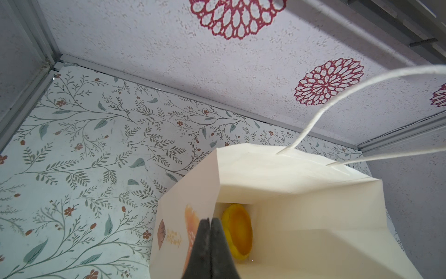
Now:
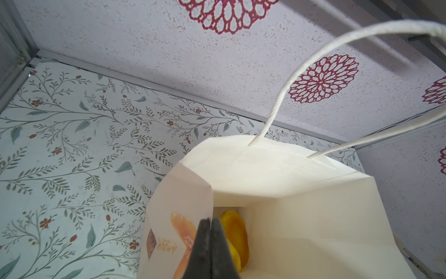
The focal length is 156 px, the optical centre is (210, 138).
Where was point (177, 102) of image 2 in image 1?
[186, 103]
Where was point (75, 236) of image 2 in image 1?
[95, 224]
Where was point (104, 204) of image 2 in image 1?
[120, 196]
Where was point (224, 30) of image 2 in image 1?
[232, 36]
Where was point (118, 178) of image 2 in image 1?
[133, 173]
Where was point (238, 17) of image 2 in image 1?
[246, 24]
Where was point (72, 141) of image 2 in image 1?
[92, 138]
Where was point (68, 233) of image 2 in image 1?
[89, 221]
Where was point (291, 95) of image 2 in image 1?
[297, 97]
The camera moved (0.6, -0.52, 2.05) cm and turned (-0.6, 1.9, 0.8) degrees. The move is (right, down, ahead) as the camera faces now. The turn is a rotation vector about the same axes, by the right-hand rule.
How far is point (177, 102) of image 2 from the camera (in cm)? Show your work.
Same point in image 1: (186, 103)
Lens distortion: small
Without the rotation = (186, 103) rotated by (0.6, -1.9, -0.8) degrees = (180, 101)
Shift in x = 180 − 177 = 3 px, too small to triangulate
Estimated depth ≈ 43.9 cm
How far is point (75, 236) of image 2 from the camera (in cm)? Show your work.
Same point in image 1: (95, 224)
Lens distortion: small, but non-square pixels can throw off triangulation
Estimated depth ≈ 25.2 cm
